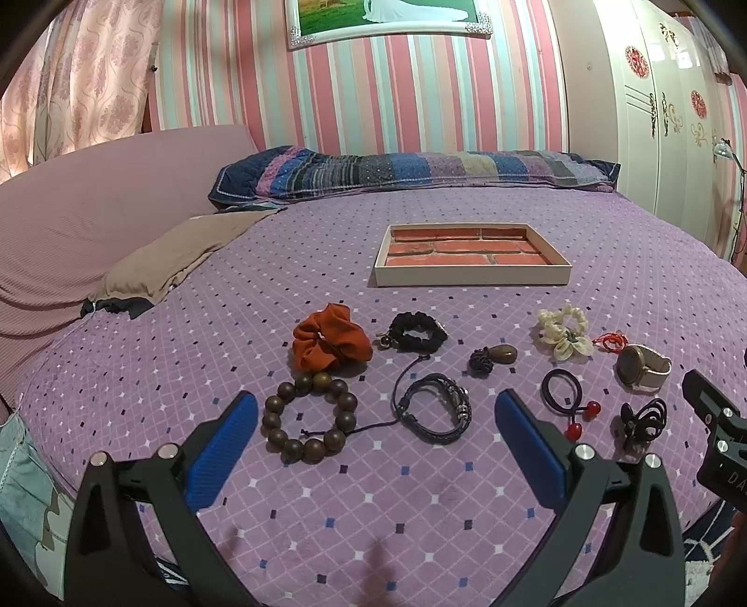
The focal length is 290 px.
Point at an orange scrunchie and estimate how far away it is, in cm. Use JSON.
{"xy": [327, 340], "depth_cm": 29.2}
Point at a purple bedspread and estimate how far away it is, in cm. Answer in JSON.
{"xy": [398, 519], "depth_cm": 17.6}
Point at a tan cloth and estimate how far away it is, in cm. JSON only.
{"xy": [149, 272], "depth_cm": 61.5}
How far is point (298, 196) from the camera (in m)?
1.269
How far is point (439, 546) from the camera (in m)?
0.153
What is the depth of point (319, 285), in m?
0.491
